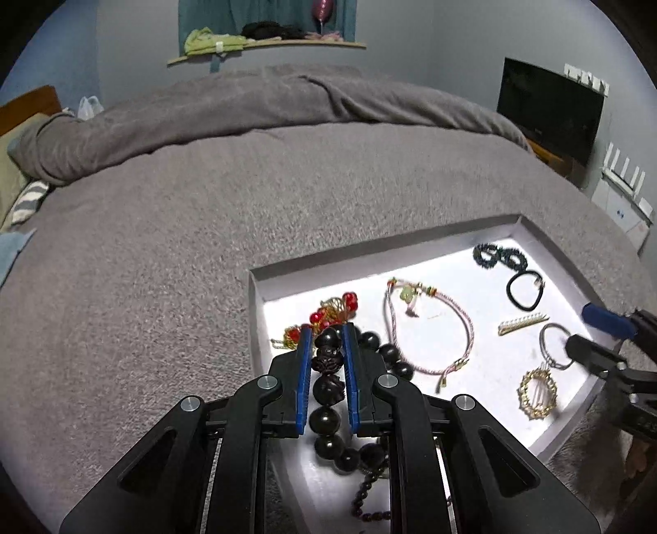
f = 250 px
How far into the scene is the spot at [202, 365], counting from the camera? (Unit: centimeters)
15.1 centimeters
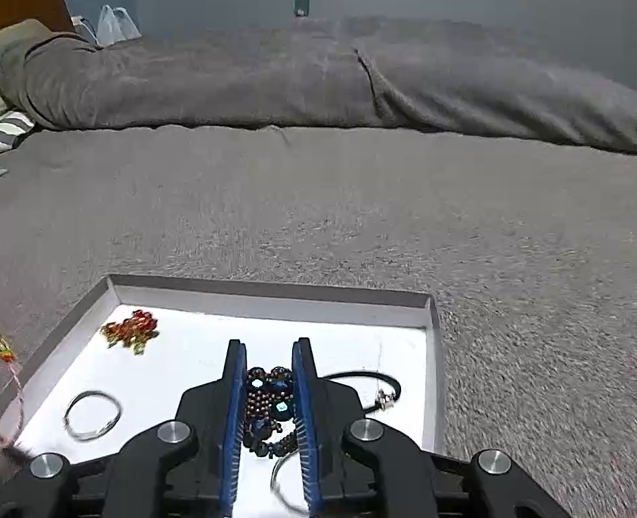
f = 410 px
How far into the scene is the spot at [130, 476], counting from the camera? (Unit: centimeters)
5.8 centimeters
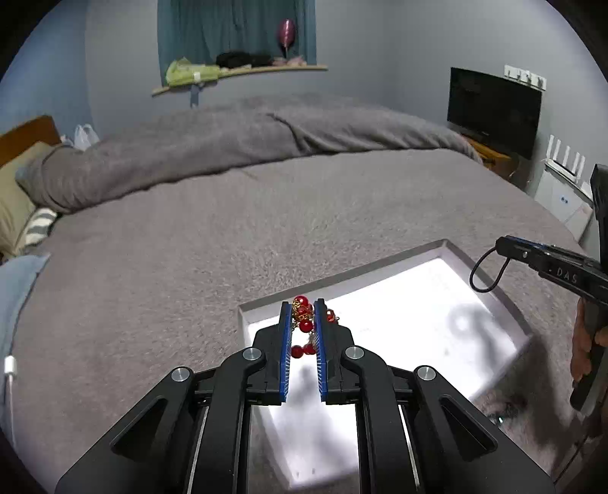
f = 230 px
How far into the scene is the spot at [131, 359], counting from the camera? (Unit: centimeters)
20.6 centimeters
